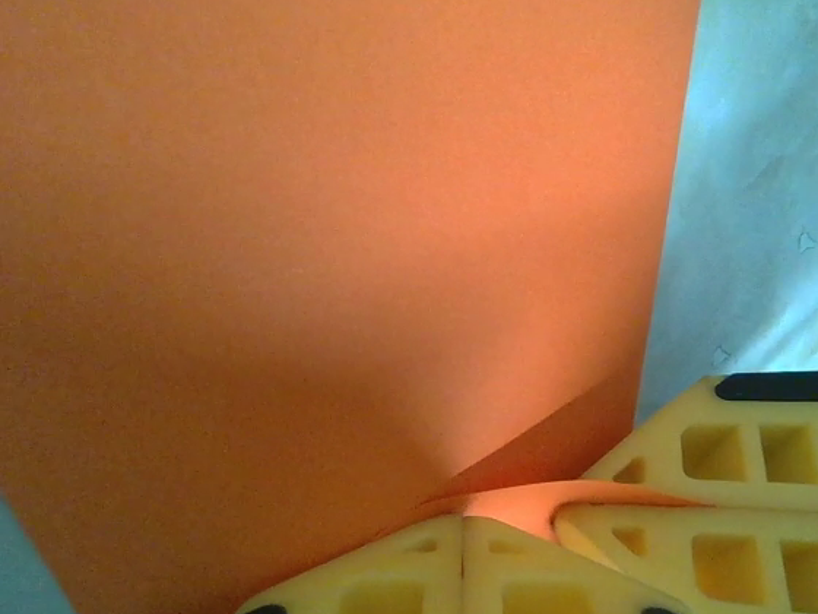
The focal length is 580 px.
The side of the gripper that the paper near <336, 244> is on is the left.
